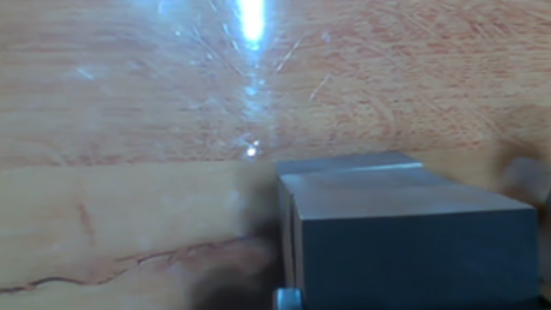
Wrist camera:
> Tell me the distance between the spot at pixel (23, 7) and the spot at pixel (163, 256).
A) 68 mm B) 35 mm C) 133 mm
C)
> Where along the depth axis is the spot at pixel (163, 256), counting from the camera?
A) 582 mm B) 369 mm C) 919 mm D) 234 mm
B)
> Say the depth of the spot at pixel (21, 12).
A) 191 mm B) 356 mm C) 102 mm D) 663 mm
B)
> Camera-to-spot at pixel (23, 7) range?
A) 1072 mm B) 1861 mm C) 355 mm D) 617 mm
C)
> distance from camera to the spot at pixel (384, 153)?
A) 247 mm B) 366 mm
B)
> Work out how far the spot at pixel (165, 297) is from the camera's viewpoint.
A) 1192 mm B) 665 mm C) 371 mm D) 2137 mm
C)
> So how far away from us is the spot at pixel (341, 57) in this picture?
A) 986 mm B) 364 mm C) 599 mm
B)
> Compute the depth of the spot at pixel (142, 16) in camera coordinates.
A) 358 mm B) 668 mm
A)
